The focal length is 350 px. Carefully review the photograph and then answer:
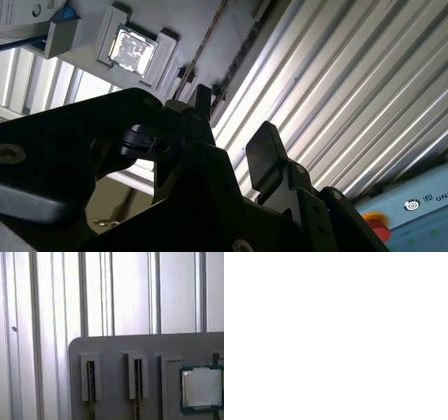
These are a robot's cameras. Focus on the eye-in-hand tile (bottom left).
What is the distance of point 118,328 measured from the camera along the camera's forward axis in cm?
29.1

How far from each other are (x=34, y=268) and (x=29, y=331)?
2.03 inches

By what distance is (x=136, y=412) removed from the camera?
276 millimetres

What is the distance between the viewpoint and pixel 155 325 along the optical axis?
0.966 feet

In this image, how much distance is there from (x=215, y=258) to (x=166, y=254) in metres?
0.042

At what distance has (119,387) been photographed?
0.914 ft

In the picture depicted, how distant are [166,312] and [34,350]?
114 millimetres

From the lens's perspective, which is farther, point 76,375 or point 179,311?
point 179,311

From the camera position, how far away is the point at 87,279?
0.291 meters

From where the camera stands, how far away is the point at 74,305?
0.289 m

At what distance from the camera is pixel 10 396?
0.278 m

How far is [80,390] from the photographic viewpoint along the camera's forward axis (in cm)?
27.2

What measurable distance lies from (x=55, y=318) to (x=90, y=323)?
0.029 metres

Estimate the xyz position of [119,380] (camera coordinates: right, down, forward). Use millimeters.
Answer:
(6, 36, 279)

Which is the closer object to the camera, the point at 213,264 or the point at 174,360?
the point at 174,360

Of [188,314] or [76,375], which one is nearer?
[76,375]

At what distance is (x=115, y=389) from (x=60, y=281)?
9.9 cm

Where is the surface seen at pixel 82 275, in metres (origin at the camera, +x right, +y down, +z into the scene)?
(-0.025, -0.049, 0.291)

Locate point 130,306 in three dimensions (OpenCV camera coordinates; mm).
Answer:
(15, -24, 294)

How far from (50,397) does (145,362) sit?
0.277ft

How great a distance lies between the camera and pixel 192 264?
302 mm
